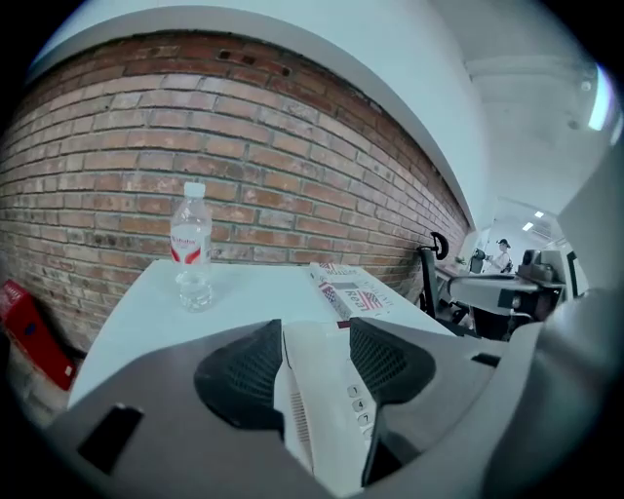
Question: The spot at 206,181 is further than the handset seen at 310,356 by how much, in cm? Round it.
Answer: 17 cm

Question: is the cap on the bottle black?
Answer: no, it's white

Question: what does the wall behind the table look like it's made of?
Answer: brick

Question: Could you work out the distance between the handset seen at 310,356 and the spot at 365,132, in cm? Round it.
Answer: 69 cm

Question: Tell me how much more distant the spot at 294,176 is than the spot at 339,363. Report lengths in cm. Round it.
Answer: 27 cm

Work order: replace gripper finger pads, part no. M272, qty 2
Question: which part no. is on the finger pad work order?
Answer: M272

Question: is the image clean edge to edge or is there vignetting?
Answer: dark vignetting at the corners

